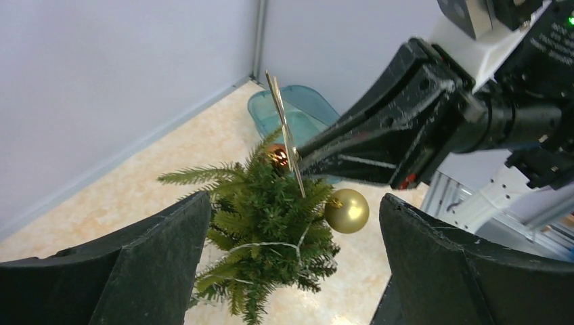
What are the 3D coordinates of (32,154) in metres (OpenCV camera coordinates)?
(-0.523, -0.016, 0.583)

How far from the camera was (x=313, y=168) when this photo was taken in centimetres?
22.7

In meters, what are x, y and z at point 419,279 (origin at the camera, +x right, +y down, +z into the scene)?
(0.044, 0.040, 0.100)

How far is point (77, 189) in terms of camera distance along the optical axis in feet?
2.254

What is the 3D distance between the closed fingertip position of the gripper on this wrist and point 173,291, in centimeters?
6.7

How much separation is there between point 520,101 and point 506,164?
13.25 inches

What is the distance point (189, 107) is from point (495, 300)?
0.943 meters

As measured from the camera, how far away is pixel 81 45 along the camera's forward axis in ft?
1.812

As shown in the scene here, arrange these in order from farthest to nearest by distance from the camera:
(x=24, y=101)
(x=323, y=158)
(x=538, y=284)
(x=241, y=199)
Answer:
(x=24, y=101), (x=241, y=199), (x=323, y=158), (x=538, y=284)

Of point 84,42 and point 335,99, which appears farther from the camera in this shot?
point 335,99

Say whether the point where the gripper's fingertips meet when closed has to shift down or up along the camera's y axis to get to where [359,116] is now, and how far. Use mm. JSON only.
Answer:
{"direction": "up", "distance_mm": 54}

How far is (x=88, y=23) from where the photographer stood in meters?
0.543

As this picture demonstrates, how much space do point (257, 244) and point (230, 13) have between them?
0.752m

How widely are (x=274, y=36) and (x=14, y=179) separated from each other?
2.577 feet

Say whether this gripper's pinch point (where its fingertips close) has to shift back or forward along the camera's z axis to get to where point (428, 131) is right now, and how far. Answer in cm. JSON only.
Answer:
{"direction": "forward", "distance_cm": 4.9}

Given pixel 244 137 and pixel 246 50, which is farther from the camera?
pixel 246 50

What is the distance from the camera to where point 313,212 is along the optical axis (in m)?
0.351

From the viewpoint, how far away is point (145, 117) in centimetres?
78.4

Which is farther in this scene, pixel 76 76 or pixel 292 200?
pixel 76 76

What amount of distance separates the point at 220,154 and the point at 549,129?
724mm

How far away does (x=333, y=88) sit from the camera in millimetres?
972

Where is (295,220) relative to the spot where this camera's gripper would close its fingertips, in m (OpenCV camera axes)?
(0.004, 0.049, 0.197)

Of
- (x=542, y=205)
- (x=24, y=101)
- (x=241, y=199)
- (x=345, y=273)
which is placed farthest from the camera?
(x=542, y=205)

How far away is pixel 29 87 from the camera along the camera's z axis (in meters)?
0.517

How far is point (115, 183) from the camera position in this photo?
0.714 metres

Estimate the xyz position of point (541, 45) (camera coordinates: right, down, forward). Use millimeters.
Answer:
(168, -78, 194)

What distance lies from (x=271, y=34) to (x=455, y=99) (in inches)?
35.77
